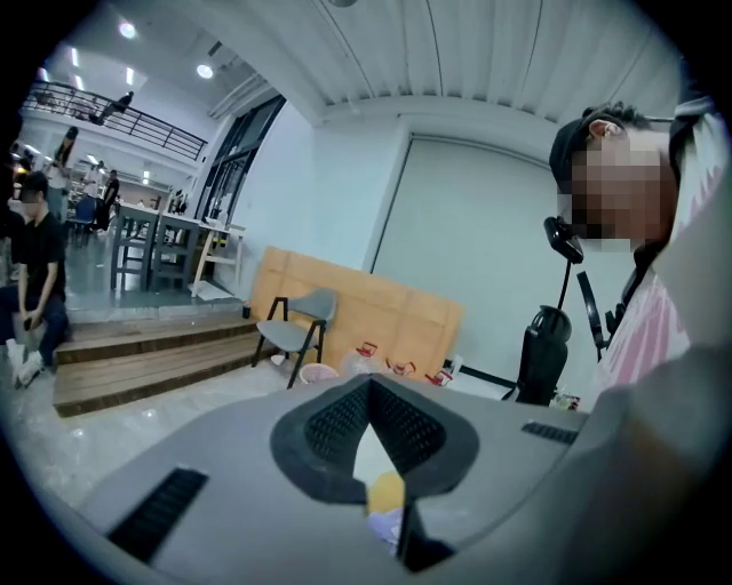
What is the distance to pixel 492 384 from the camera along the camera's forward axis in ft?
3.567

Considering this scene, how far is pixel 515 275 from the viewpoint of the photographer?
100.9cm

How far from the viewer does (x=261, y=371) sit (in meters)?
1.081

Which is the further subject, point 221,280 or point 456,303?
point 221,280

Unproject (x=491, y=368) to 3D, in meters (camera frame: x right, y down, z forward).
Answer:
(0.976, 0.593, 1.070)

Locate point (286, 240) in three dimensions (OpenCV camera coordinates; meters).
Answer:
(-0.710, -0.469, 1.479)

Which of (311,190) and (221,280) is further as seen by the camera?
(221,280)

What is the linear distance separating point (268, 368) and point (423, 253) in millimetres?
1475

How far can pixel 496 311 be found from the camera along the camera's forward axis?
41.93 inches

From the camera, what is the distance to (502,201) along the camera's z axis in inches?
39.82

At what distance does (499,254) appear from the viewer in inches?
41.30

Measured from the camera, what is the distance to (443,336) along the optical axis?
102.1 centimetres

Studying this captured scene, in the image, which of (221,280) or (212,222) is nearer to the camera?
(212,222)

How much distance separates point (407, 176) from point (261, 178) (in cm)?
162.7

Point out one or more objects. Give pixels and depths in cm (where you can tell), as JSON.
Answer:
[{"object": "wooden board", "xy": [367, 303], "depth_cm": 118.8}, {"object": "grey chair", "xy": [286, 334], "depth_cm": 102.1}, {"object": "steps", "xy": [150, 354]}]

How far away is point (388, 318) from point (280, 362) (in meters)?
0.923

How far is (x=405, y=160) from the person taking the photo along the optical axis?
1258 mm

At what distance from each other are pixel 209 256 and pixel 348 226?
3.989 ft
